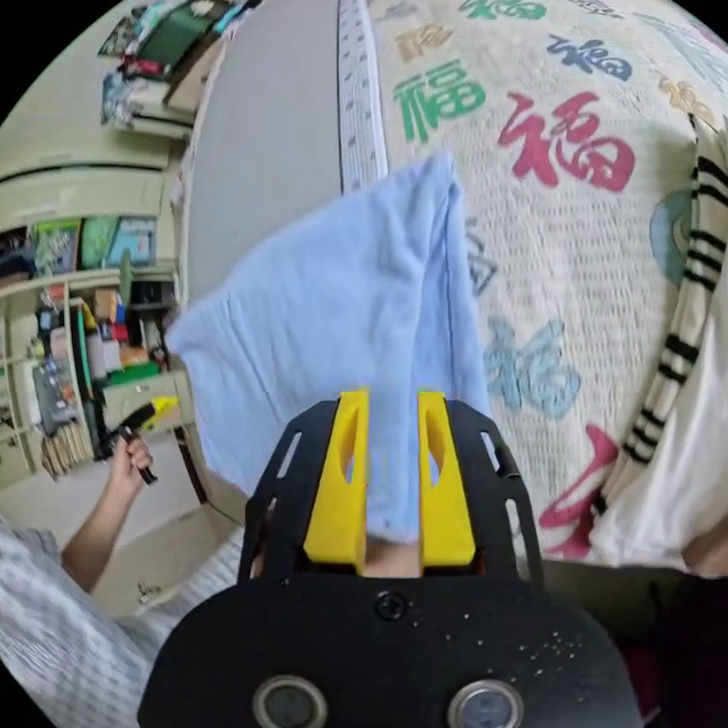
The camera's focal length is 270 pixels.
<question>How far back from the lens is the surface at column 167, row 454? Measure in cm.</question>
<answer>Its depth is about 243.9 cm.</answer>
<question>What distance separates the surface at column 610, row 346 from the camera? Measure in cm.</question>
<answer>That's 16.2 cm.</answer>
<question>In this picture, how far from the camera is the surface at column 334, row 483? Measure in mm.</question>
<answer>Looks like 74 mm.</answer>
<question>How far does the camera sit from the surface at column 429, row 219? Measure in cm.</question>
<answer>The camera is 21.9 cm from the surface at column 429, row 219.</answer>
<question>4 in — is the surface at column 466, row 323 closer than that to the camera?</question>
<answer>nope</answer>
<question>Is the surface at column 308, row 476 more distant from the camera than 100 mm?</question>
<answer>nope</answer>
